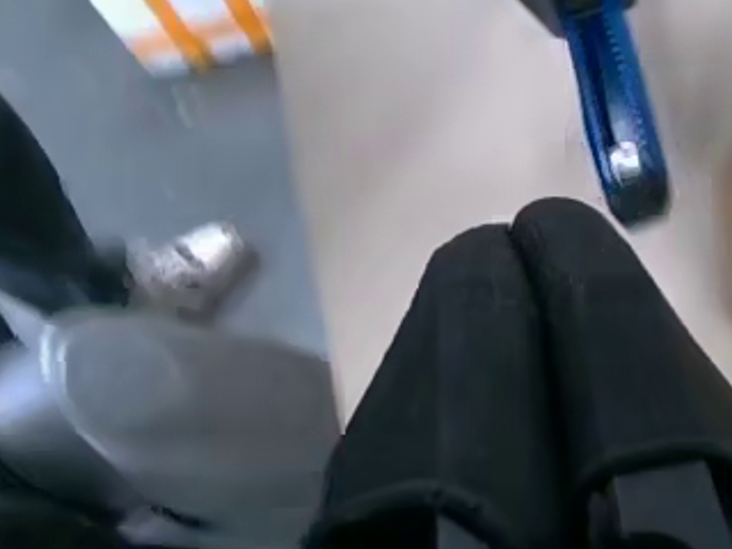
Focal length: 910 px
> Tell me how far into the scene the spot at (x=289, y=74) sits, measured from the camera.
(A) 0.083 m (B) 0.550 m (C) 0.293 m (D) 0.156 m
C
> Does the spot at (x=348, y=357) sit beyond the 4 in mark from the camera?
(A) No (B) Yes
B
